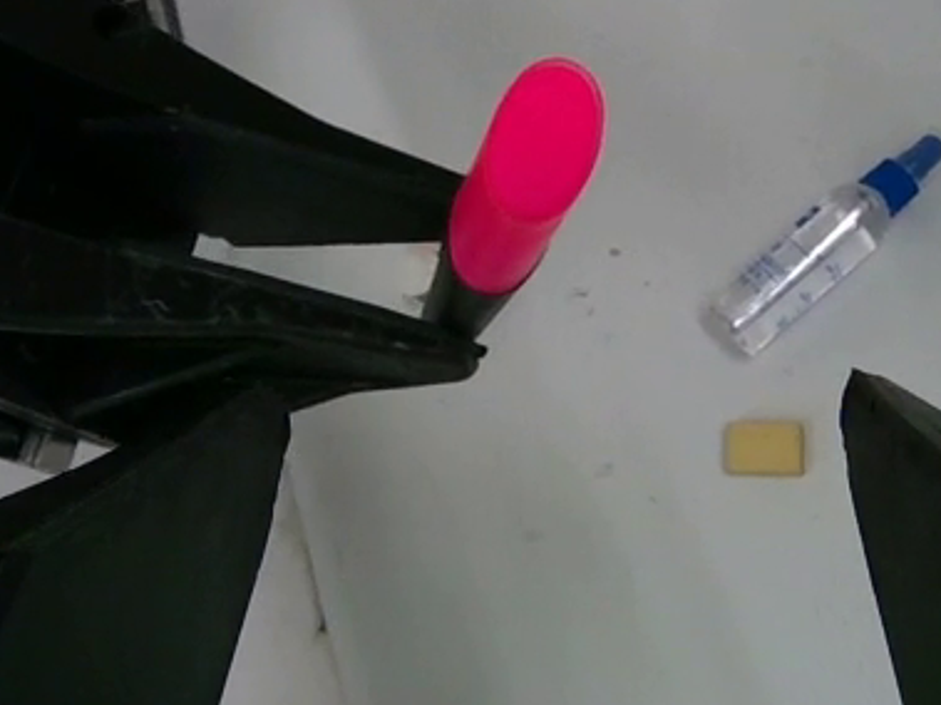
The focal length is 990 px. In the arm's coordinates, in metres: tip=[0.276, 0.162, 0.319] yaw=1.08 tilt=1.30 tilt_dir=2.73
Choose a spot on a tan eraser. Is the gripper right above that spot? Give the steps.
Tan eraser: at (758, 445)
Spot straight below the gripper: (803, 595)
Offset right in the picture ≈ -0.012 m
Offset up in the picture ≈ 0.063 m
Picture right, in the arm's axes = (cos(yaw), sin(yaw)) = (cos(1.08), sin(1.08)) = (0.471, 0.882)
Picture up, in the arm's axes = (-sin(yaw), cos(yaw)) = (-0.882, 0.471)
Move = offset right × picture right + offset up × picture up = -0.012 × (0.471, 0.882) + 0.063 × (-0.882, 0.471) = (-0.061, 0.019) m
New position = tip + move = (0.276, 0.162) + (-0.061, 0.019) = (0.215, 0.181) m
Distance to move = √((-0.061)² + 0.019²) = 0.064 m
Lined up (within 0.02 m)? 0.064 ≥ 0.02, so no
